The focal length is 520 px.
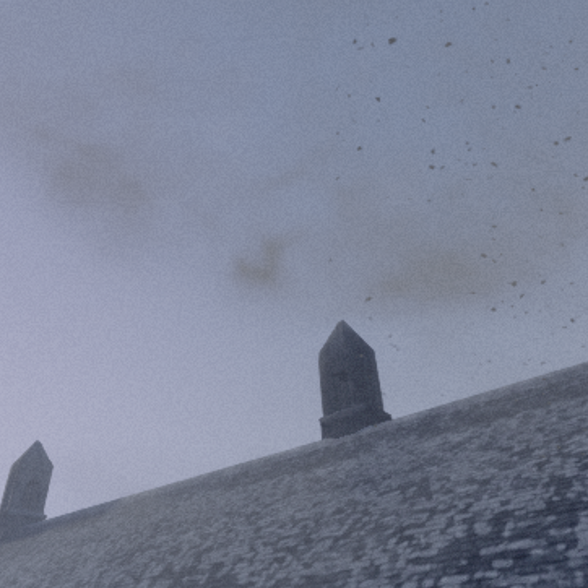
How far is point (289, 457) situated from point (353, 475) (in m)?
3.56

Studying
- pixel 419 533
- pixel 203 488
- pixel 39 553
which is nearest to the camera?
pixel 419 533

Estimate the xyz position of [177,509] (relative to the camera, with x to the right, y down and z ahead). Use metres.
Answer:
(-3.90, 7.18, 18.28)

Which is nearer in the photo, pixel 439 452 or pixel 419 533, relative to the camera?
pixel 419 533

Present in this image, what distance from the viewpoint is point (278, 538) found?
13028 mm

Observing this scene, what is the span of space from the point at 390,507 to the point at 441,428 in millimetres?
3294

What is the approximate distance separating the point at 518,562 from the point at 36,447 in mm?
26319

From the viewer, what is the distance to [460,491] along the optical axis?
11061 mm

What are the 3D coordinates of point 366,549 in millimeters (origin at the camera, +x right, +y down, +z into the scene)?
(1432, 5015, 10817)

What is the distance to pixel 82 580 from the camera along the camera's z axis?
53.4 ft

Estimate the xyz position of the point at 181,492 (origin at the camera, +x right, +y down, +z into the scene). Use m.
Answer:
(-4.10, 7.18, 19.72)

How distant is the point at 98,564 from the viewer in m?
16.9

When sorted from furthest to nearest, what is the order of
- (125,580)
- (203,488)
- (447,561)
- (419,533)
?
(203,488) > (125,580) > (419,533) > (447,561)

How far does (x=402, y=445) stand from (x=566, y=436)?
15.4 feet

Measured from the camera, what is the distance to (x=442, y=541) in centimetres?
981

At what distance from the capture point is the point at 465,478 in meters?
11.4

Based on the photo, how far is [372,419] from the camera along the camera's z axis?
1655 cm

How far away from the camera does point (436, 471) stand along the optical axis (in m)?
12.3

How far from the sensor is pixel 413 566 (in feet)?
31.5

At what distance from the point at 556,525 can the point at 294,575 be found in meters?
5.27

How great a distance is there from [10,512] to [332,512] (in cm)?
1986

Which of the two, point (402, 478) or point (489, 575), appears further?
point (402, 478)
